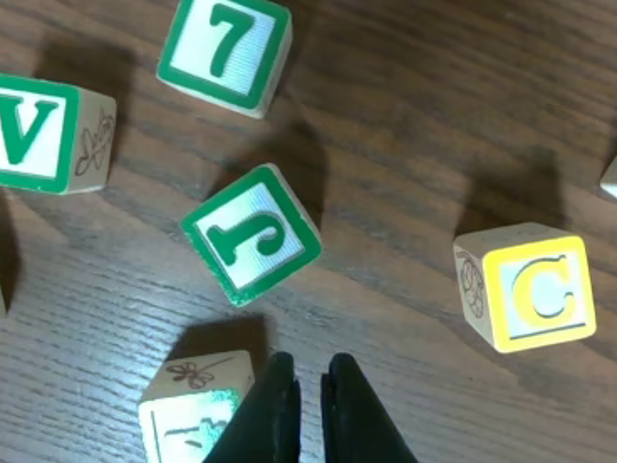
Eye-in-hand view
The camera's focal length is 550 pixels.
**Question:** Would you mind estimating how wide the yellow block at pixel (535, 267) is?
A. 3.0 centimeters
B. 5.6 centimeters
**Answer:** A

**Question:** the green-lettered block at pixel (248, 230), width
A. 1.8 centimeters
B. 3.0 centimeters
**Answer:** B

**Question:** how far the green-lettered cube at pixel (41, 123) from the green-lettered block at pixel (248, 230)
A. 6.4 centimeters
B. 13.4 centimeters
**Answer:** A

